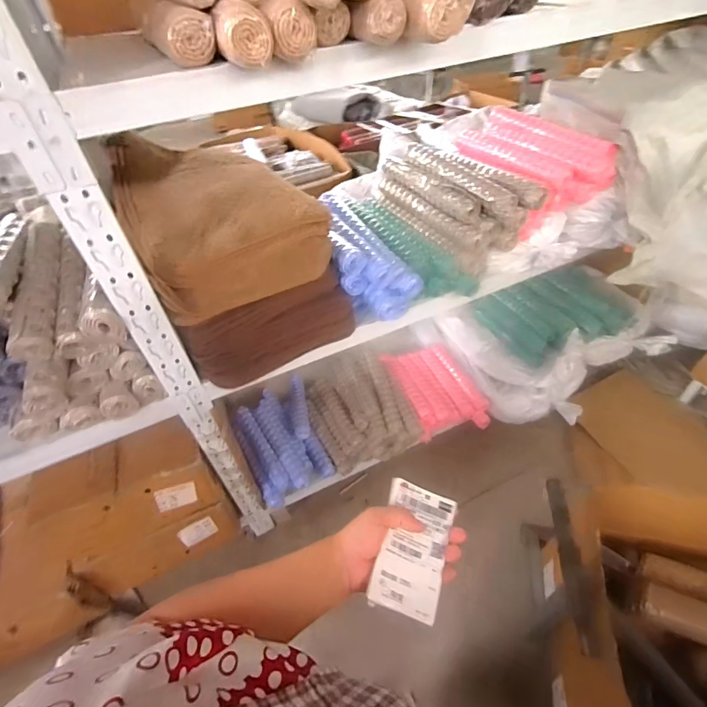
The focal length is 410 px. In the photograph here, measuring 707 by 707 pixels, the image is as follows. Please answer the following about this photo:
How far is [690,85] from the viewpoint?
112.8 centimetres

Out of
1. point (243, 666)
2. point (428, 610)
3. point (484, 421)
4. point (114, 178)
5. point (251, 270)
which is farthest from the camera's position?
point (484, 421)

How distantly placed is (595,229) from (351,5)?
1008 millimetres

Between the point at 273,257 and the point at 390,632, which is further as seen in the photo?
the point at 390,632

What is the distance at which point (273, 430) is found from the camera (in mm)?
1557

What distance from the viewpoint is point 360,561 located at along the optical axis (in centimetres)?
44.7

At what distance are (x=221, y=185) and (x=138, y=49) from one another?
1.248ft

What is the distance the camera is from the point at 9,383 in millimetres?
885

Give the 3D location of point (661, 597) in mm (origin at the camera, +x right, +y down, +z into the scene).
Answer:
(781, 620, 1034)

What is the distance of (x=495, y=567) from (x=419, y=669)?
41.9 cm

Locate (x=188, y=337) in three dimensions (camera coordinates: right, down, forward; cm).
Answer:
(-35.8, -3.5, 88.5)

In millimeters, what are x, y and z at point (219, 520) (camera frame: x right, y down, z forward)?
(-435, 543, 1327)

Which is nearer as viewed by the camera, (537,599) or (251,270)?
(251,270)

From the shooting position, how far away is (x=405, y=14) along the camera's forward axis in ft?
2.03

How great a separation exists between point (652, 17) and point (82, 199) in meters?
1.44

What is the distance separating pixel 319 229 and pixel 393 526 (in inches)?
25.57

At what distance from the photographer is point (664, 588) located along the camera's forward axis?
105.8 centimetres

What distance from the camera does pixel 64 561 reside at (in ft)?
3.74

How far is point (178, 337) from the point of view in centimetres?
87.1

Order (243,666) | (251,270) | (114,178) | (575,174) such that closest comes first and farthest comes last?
(243,666) < (251,270) < (114,178) < (575,174)

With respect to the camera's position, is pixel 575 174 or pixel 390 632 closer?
pixel 575 174

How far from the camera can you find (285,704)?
10.00 inches
